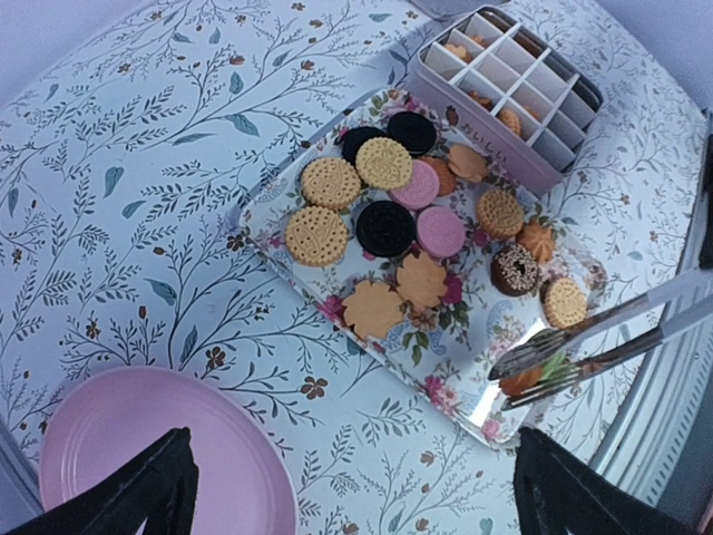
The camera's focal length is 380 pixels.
**Question:** Which is positioned farther from the gripper's fingertips, the pink plate at pixel (x=125, y=407) or the tan flower-shaped cookie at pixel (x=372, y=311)?
**Answer:** the pink plate

**Question:** Versus the pink plate at pixel (x=125, y=407), is the floral tray at pixel (x=443, y=348) further right or further left in the image?
**Answer:** right

**Question:** i'm wondering: would 0.09 metres forward take the fingertips past the floral tray at pixel (x=443, y=348)? (Y/N)
**Answer:** N

